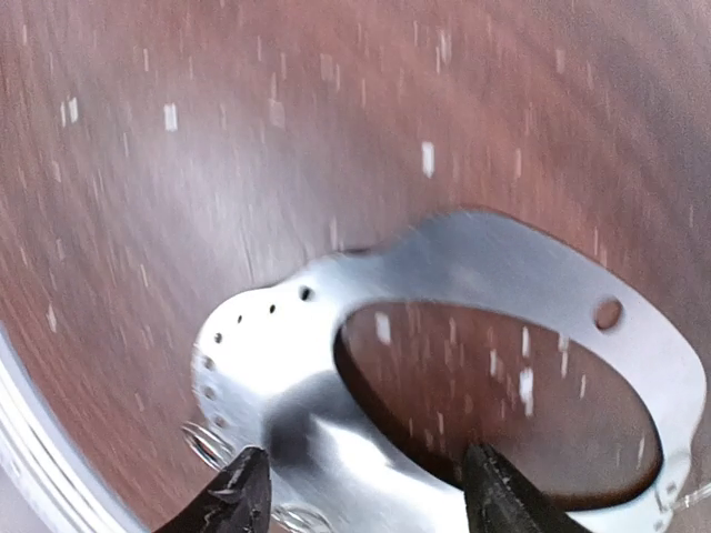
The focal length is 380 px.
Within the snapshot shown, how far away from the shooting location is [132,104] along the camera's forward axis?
0.094 meters

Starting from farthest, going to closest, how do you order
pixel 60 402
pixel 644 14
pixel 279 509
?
pixel 60 402 → pixel 279 509 → pixel 644 14

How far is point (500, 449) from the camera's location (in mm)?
91

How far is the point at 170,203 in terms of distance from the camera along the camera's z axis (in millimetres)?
97

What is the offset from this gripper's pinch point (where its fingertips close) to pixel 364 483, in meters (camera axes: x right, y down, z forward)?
(0.000, 0.011, 0.007)

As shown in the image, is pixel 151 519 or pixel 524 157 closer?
pixel 524 157

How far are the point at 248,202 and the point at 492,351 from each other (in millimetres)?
71

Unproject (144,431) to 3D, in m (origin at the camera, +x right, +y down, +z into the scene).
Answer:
(-0.082, 0.064, 0.118)

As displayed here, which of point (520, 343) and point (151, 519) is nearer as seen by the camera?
point (520, 343)

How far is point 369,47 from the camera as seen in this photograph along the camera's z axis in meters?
0.079

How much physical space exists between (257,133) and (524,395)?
0.095 m

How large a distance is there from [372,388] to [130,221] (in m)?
0.087

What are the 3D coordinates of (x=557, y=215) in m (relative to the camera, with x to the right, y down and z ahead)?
(0.045, -0.011, 0.078)

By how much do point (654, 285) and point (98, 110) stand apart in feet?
0.566

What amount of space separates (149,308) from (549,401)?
0.119 meters

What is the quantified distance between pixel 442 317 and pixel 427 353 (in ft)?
0.034

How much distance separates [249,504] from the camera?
71 mm

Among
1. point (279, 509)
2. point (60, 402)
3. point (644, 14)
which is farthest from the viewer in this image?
point (60, 402)

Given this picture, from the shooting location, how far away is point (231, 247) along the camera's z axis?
0.095m

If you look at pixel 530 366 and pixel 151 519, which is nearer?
pixel 530 366

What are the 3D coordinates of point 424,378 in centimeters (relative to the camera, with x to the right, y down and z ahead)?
(1.6, 2.9, 9.1)

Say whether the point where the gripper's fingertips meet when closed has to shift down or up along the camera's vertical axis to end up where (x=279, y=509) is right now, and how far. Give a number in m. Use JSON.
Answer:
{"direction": "down", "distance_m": 0.029}

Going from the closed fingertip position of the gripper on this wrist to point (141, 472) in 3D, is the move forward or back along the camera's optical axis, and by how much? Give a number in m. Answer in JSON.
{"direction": "forward", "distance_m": 0.033}

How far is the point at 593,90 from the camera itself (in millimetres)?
70

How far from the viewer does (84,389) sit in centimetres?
12.2

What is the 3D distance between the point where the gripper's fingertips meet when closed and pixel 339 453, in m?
0.010

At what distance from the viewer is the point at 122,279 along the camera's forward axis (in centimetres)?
10.6
